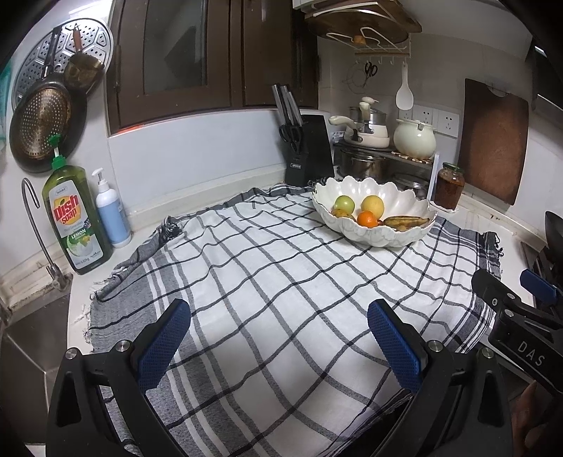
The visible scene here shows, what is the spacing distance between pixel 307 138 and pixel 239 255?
15.78 inches

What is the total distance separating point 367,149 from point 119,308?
0.800 meters

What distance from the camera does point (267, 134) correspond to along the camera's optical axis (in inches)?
24.52

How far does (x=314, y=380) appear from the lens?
19.3 cm

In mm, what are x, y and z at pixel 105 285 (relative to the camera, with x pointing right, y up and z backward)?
(-301, -82, -280)

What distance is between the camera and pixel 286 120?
57.3cm

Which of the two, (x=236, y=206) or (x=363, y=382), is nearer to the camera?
(x=363, y=382)

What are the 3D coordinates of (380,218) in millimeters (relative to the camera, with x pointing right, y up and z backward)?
(226, 45, -446)

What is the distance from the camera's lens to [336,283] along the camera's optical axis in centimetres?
31.7

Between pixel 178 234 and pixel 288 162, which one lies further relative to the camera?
pixel 288 162

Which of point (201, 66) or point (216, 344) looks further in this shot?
point (201, 66)

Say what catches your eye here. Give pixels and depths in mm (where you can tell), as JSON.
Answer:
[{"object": "sink", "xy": [25, 352]}, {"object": "pump bottle", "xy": [111, 211], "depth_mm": 359}]

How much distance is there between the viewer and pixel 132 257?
344mm

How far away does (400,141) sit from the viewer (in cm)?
59.4

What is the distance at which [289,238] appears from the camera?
426mm

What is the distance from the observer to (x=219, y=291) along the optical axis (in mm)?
309

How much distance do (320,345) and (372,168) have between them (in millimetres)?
649

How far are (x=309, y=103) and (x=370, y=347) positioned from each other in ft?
2.810
